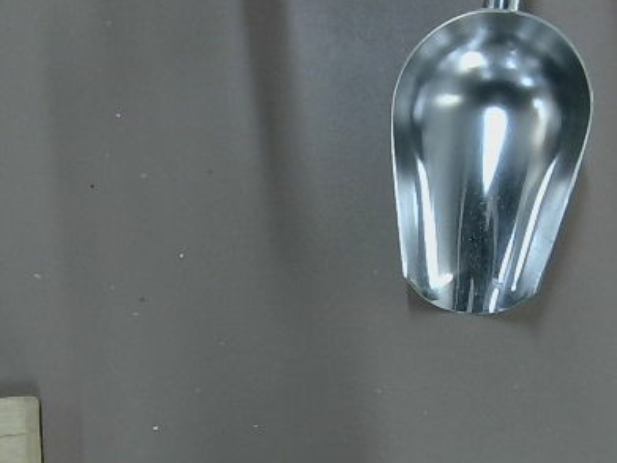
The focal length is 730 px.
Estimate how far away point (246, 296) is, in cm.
40.0
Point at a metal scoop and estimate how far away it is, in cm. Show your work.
Pixel: (491, 103)
Endpoints: (393, 120), (589, 120)
Span in pixels = 589 − 393 = 196 px
True span ≈ 9.5 cm
Depth = focal length × true span ÷ span in pixels = 730 × 9.5 ÷ 196 = 35.4 cm
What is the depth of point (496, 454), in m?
0.377
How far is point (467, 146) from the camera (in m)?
0.367
